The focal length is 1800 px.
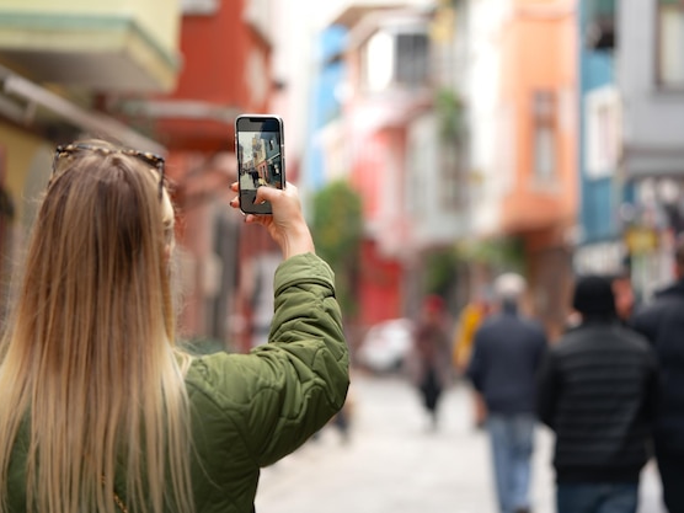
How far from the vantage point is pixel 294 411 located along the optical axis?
3.09m

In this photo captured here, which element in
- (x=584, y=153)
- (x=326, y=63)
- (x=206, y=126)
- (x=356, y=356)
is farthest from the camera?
(x=326, y=63)

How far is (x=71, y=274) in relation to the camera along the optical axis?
3.03 meters

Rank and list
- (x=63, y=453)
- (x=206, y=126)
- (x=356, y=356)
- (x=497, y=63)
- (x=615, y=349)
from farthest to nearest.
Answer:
(x=356, y=356)
(x=497, y=63)
(x=206, y=126)
(x=615, y=349)
(x=63, y=453)

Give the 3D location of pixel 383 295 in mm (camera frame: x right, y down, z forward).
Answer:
(1525, 1456, 66497)

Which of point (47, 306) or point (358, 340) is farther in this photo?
point (358, 340)

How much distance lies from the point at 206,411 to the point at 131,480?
17 centimetres

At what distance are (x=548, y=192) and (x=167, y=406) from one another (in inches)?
1513

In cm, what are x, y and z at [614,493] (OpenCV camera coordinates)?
(120, 105, 792)

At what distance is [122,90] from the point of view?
1579 centimetres

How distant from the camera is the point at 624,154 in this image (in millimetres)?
22758

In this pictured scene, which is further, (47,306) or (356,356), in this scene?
(356,356)

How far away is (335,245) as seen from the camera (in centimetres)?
6138

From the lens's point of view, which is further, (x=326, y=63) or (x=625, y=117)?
(x=326, y=63)

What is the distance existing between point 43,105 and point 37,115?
2579 millimetres

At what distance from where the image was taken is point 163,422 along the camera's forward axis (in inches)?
118

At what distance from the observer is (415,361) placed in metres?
26.0

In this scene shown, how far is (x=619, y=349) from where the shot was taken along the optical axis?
810 centimetres

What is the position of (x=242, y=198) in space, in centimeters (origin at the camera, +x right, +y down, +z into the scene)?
(-18, -11, 334)

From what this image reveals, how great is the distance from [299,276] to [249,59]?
54.6 feet

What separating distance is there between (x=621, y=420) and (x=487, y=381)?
5.58m

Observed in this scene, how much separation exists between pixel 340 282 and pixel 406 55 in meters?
7.52

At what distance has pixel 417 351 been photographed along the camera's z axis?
25.5 metres
